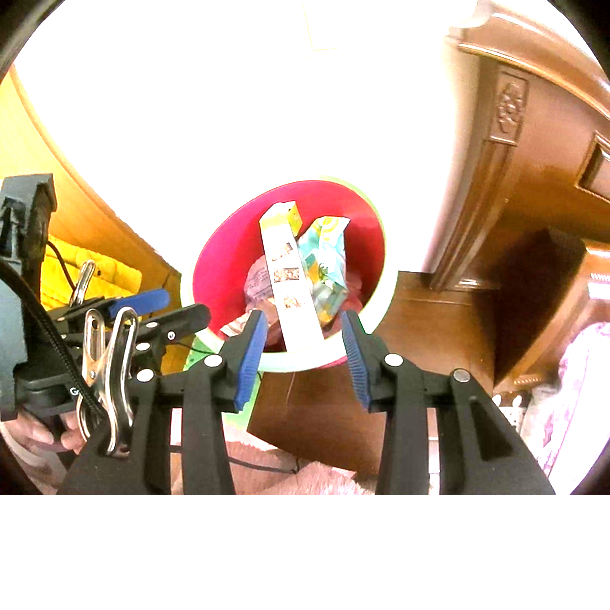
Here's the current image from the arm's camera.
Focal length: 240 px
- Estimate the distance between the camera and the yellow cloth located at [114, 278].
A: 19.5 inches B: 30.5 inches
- A
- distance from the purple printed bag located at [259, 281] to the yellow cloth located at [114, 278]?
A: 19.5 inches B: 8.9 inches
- A
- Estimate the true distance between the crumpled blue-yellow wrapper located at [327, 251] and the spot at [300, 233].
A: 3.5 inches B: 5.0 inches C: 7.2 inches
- A
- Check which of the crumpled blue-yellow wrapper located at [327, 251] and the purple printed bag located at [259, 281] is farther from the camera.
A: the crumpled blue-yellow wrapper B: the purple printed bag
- B
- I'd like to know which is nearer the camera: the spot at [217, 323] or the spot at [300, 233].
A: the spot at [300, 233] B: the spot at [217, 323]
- B
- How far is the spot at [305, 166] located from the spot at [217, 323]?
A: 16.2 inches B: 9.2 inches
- B
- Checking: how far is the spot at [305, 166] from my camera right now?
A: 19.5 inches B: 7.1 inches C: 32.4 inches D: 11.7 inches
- D
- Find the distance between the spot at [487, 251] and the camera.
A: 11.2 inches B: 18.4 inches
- A
